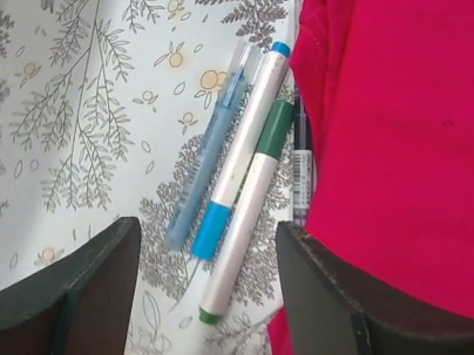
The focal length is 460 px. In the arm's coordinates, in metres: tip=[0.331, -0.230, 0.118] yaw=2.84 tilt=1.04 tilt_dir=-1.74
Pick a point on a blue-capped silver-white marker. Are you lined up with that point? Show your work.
Blue-capped silver-white marker: pixel (273, 65)
Where the gripper would land if it went straight down: (250, 235)
Offset right in the image ≈ 0.014 m
Offset up in the image ≈ 0.090 m
Image right, in the arm's axes = (cos(yaw), sin(yaw)) = (cos(2.84), sin(2.84)) = (-0.955, 0.297)
Image up, in the arm's axes = (-sin(yaw), cos(yaw)) = (-0.297, -0.955)
Move = offset right · image right + offset up · image up = 0.014 · (-0.955, 0.297) + 0.090 · (-0.297, -0.955) = (-0.040, -0.082) m
Target = tip + move = (0.331, -0.230) + (-0.040, -0.082) = (0.291, -0.312) m
Distance to move = √((-0.040)² + (-0.082)²) = 0.091 m
Lined up (within 0.02 m)? 0.091 ≥ 0.02, so no
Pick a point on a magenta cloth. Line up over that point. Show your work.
Magenta cloth: pixel (453, 111)
Where the gripper would land if it went straight down: (250, 235)
Offset right in the image ≈ 0.099 m
Offset up in the image ≈ 0.057 m
Image right, in the arm's axes = (cos(yaw), sin(yaw)) = (cos(2.84), sin(2.84)) = (-0.955, 0.297)
Image up, in the arm's axes = (-sin(yaw), cos(yaw)) = (-0.297, -0.955)
Move = offset right · image right + offset up · image up = 0.099 · (-0.955, 0.297) + 0.057 · (-0.297, -0.955) = (-0.111, -0.025) m
Target = tip + move = (0.331, -0.230) + (-0.111, -0.025) = (0.220, -0.255) m
Distance to move = √((-0.111)² + (-0.025)²) = 0.114 m
Already lined up (within 0.02 m)? 0.114 ≥ 0.02, so no
